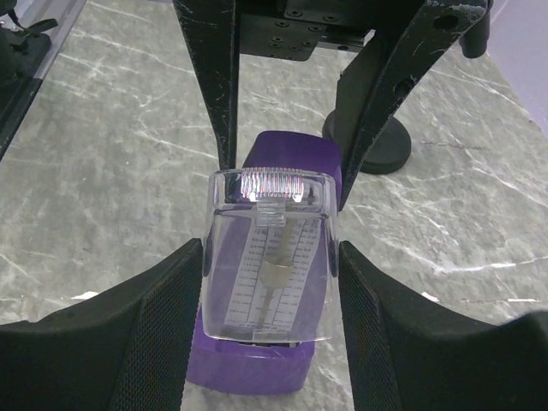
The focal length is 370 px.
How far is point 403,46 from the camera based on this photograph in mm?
130

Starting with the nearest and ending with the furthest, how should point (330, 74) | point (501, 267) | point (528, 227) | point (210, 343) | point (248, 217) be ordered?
1. point (248, 217)
2. point (210, 343)
3. point (501, 267)
4. point (528, 227)
5. point (330, 74)

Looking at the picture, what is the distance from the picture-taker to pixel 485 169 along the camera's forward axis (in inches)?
19.10

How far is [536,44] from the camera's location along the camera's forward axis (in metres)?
0.595

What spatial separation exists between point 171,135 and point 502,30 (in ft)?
2.107

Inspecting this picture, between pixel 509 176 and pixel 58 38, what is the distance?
63.2 cm

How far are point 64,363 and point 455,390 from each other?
5.7cm

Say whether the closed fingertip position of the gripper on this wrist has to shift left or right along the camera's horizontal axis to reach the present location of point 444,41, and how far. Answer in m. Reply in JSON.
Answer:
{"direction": "right", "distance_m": 0.061}

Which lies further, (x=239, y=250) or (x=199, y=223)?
(x=199, y=223)

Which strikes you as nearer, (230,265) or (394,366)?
(394,366)

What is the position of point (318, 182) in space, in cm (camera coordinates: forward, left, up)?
(14.0, -1.7, 0.9)

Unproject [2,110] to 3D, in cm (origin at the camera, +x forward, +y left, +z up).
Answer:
(39.8, 28.8, 10.1)

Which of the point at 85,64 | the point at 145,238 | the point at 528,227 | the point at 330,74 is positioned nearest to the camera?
the point at 145,238

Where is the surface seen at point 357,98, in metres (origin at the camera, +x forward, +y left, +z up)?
(0.165, -0.037, 0.048)

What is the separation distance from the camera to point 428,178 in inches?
17.91

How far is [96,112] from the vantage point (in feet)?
1.414

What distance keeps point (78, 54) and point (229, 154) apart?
43.1cm

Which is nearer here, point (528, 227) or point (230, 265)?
point (230, 265)

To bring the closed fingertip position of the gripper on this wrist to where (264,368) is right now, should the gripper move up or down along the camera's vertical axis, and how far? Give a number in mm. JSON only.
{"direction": "down", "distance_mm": 92}

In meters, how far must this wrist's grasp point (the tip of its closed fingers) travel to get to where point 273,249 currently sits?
0.003

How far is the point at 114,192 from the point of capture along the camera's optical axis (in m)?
0.370

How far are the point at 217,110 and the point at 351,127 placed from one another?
6.1cm

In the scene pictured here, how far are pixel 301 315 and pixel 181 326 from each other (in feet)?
0.190

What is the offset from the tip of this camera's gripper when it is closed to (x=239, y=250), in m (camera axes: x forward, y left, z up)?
(0.002, 0.012, 0.000)

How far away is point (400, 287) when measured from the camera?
0.317 ft

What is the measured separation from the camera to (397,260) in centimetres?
37.5

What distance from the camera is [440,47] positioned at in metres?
0.130
